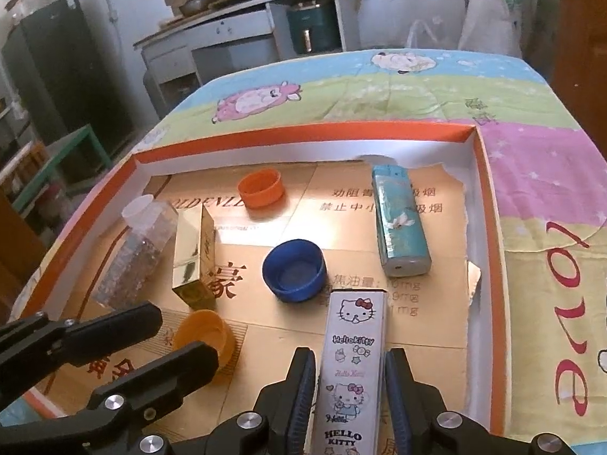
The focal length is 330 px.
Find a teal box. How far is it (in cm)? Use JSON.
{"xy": [404, 254], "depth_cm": 14.8}
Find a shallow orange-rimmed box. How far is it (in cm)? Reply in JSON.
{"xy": [454, 146], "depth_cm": 19.5}
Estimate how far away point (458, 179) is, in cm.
19.2
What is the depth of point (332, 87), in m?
0.332
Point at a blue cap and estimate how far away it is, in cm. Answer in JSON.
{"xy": [294, 266], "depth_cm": 15.9}
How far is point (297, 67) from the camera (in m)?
0.411
